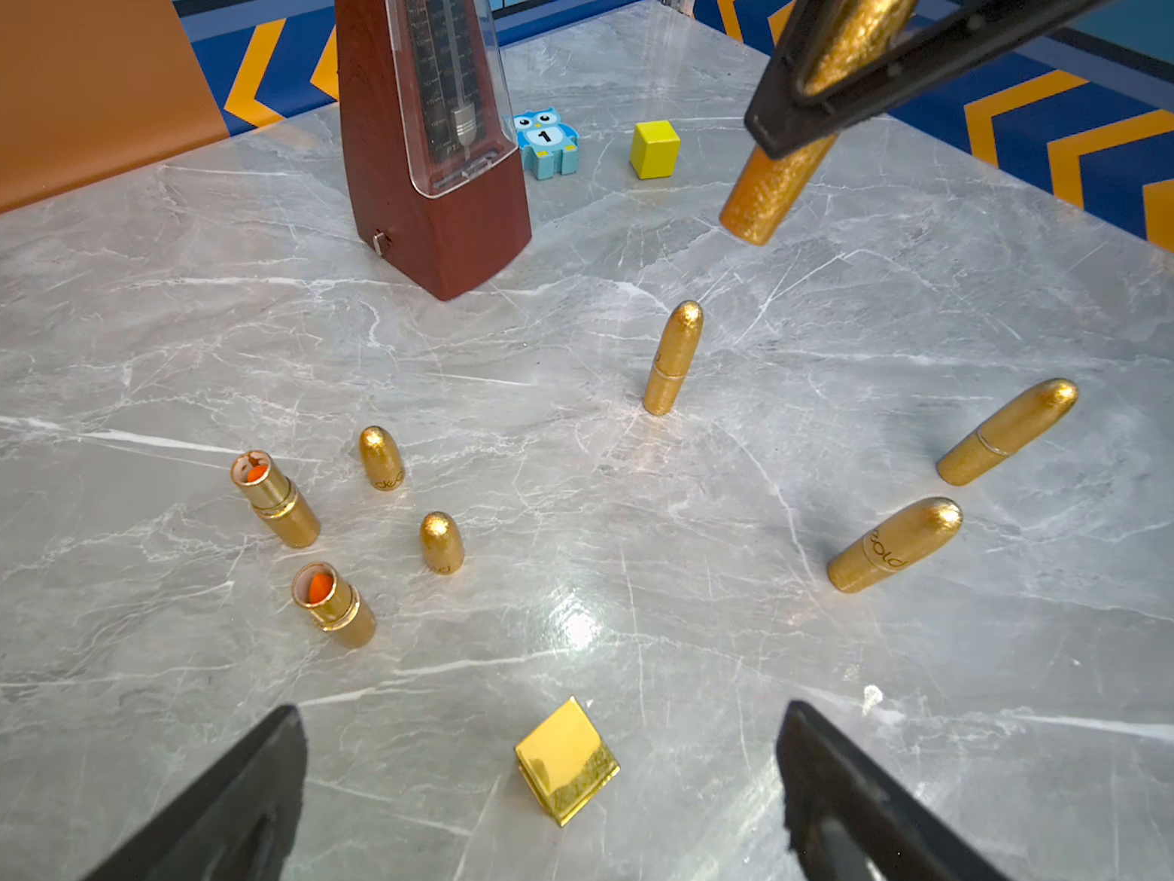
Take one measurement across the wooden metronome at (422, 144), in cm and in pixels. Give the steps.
Physical span ≈ 10.9 cm
Edge pixels: (344, 158), (512, 130)
Span in the image = √((512 − 344)² + (158 − 130)²) = 170 px
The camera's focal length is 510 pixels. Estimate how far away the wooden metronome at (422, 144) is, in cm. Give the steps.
Depth = focal length × physical span / span in the image = 510 × 10.9 / 170 = 32.7 cm
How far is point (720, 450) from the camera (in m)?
0.294
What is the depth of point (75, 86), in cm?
38.7
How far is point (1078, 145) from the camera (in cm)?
47.1
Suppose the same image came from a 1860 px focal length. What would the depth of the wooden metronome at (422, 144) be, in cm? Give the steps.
Depth = focal length × physical span / span in the image = 1860 × 10.9 / 170 = 119.3 cm
